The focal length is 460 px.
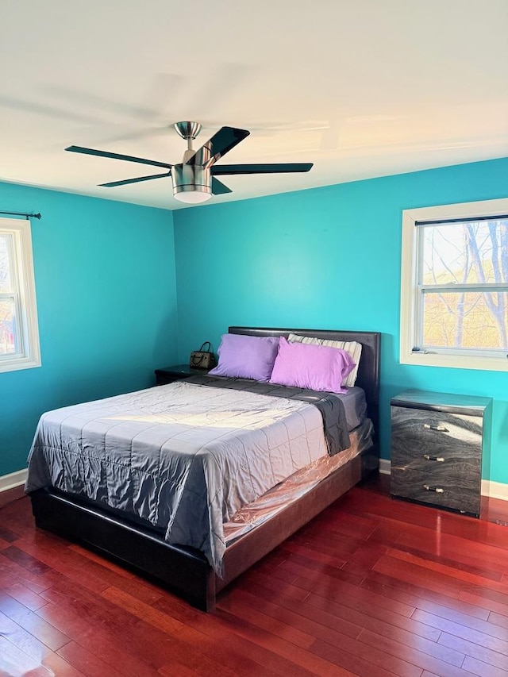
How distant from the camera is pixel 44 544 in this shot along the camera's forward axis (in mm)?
2795

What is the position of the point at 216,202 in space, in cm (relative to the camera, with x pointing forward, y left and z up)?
(459, 38, 137)

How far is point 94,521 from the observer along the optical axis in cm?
259

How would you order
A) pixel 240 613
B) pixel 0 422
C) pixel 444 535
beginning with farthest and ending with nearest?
pixel 0 422 > pixel 444 535 > pixel 240 613

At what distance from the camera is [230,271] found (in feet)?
15.1

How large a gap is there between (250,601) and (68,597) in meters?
0.92

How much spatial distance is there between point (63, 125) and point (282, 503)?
2.36 meters

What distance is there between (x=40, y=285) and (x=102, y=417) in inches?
62.4

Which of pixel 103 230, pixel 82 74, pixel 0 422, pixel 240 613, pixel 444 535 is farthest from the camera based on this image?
pixel 103 230

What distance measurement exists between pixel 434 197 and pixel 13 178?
123 inches

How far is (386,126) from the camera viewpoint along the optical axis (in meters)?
2.45

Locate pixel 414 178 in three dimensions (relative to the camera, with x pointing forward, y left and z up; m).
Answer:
(3.44, -1.21, 1.21)

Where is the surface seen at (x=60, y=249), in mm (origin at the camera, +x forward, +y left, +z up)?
(3877, 1645, 757)

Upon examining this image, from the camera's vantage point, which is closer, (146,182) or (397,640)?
(397,640)

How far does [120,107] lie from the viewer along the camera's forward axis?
212 cm

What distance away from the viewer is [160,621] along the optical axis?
211 centimetres

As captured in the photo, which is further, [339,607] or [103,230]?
[103,230]

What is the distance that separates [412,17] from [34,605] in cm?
293

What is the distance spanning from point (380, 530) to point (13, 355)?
3060 millimetres

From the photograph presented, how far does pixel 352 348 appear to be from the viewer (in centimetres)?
368

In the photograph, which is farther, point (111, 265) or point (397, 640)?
point (111, 265)

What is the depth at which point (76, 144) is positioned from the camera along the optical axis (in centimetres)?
269

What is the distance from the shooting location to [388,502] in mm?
3248
